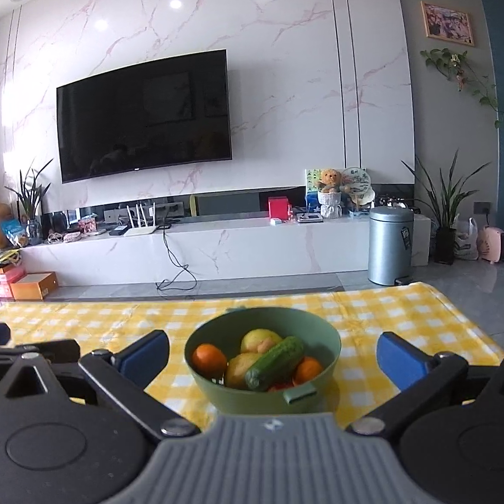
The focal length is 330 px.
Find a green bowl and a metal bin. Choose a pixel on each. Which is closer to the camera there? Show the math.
Green bowl: pixel (324, 333), depth ≈ 43.6 cm
Metal bin: pixel (390, 244), depth ≈ 162.5 cm
Compare the depths: 43.6 < 162.5
Answer: green bowl
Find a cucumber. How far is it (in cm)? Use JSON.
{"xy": [275, 362], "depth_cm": 33.3}
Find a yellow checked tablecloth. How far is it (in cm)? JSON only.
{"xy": [400, 311], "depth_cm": 60.2}
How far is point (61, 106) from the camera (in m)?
1.69
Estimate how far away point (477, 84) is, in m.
1.79
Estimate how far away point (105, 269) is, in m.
1.88
